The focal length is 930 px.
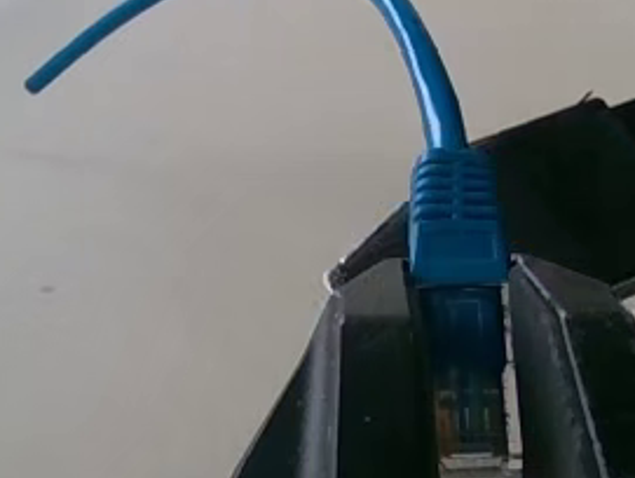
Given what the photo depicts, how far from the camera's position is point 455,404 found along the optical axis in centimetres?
9.0

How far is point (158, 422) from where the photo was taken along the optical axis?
0.662 feet

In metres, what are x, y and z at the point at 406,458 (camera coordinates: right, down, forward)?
(0.006, 0.016, 0.066)

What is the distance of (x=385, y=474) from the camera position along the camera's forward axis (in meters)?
0.07

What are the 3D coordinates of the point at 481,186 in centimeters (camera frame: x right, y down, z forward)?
(1.9, -0.6, 10.5)

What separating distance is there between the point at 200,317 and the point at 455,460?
148 millimetres

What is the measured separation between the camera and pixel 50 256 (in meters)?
0.25

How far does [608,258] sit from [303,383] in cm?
6.3

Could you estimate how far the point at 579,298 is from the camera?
0.08 m

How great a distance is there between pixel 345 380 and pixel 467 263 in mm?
28

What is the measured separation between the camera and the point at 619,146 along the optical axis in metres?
0.13

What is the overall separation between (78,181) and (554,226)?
0.619 ft

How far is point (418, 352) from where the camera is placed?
7.5 cm

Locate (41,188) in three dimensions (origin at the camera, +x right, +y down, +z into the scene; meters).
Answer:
(-0.081, -0.015, 0.279)

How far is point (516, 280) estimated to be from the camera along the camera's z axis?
0.296ft

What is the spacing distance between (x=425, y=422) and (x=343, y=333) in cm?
1.2

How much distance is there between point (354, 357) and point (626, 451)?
0.073ft

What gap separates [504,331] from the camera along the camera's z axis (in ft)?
0.30
